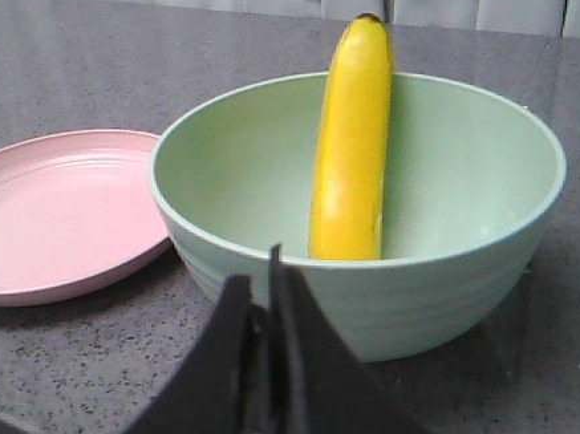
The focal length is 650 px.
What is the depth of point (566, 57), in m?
0.67
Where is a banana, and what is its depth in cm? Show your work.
Pixel: (347, 199)
Endpoints: (319, 134), (387, 139)
Apparent span = √((387 − 319)² + (139 − 134)²) = 68 px
Real span ≈ 3.9 cm
Distance from the camera = focal length × real span ÷ apparent span = 650 × 3.9 ÷ 68 = 37.3 cm
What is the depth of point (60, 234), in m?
0.44
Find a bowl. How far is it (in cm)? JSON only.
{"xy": [474, 175], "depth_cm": 37.5}
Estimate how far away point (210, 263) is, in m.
0.27
